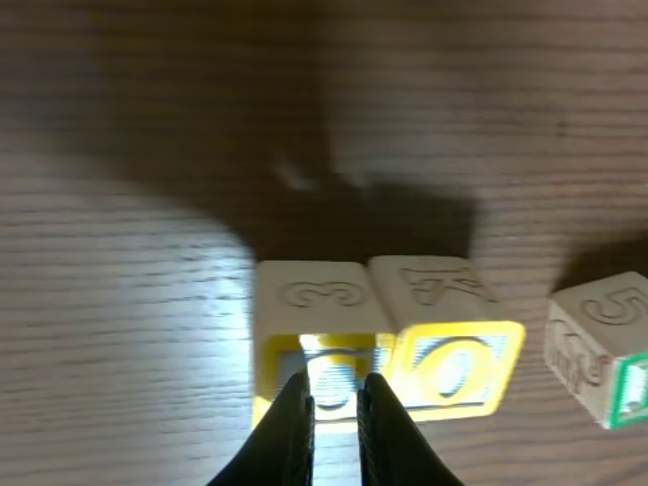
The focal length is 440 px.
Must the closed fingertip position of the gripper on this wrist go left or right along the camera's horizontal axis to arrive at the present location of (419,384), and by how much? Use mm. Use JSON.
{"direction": "right", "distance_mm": 21}

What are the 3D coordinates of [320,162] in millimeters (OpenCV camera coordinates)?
(-1, -19, 104)

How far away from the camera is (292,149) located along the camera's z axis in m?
0.102

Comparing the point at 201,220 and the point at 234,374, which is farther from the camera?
the point at 234,374

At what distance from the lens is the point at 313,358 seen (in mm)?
92

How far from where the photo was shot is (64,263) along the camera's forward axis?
105 mm

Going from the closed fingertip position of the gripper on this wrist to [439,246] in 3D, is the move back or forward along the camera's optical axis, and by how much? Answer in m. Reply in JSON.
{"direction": "forward", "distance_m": 0.025}

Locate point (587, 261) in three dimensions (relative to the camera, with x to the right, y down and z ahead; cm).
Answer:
(8.1, 0.6, 13.2)

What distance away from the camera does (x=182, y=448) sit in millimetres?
139

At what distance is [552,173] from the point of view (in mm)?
116

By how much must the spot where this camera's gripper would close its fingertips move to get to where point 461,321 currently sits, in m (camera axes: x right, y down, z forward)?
(0.029, -0.017, 0.001)

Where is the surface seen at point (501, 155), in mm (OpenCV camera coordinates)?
(45, -22, 111)

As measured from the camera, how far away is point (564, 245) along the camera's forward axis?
127mm

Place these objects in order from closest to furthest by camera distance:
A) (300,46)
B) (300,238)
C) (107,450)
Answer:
1. (300,46)
2. (300,238)
3. (107,450)

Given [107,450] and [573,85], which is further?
[107,450]

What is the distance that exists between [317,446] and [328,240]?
0.078m

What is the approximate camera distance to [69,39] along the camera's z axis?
0.279ft

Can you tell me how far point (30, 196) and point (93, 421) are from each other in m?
0.070

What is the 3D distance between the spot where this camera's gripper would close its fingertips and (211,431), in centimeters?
6.1

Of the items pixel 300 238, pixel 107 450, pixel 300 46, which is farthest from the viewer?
pixel 107 450

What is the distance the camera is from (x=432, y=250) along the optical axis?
4.74 inches

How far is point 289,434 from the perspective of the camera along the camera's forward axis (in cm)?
6.8

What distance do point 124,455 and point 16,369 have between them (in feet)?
0.141

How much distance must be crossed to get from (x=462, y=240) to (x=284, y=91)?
0.205 ft

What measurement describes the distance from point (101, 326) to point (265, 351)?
52 mm

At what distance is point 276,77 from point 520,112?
0.060 m

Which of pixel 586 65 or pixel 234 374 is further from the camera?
pixel 234 374
